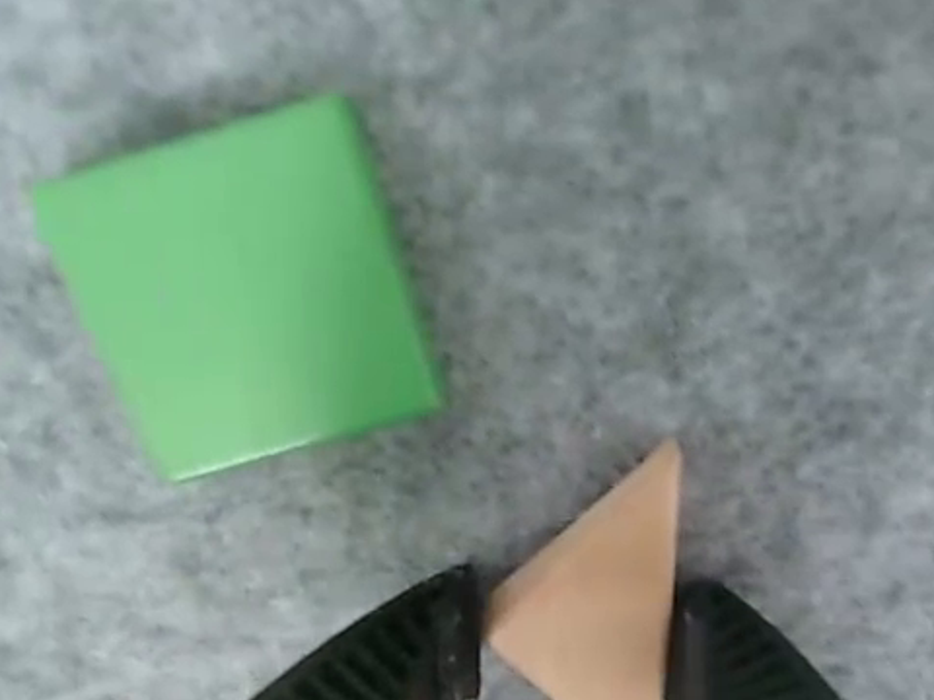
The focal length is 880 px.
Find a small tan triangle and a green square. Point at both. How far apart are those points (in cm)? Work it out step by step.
Small tan triangle: pixel (592, 597), depth ≈ 11.4 cm
Green square: pixel (236, 280), depth ≈ 9.8 cm
Gap in the image plane ≈ 5.6 cm
Depth gap = 11.4 − 9.8 = 1.6 cm
Straight-line distance = √(gap in the image plane² + depth gap²) = √(5.6² + 1.6²) = 5.8 cm
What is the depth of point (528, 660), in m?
0.117
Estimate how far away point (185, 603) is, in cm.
12.5
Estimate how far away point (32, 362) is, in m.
0.111
